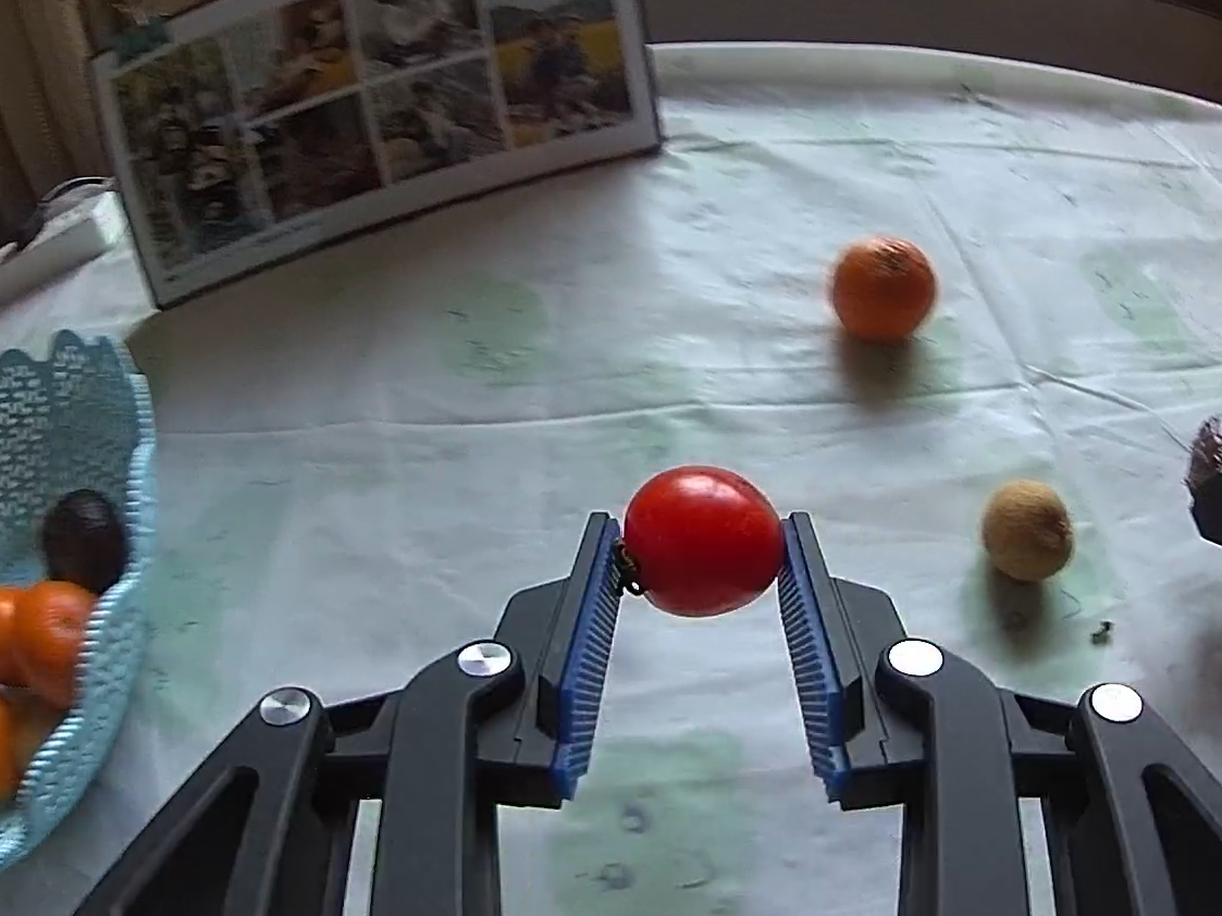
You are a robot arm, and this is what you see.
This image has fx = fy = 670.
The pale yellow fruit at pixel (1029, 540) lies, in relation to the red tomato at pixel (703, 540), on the right side of it in the image.
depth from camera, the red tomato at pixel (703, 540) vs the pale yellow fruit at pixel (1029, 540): closer
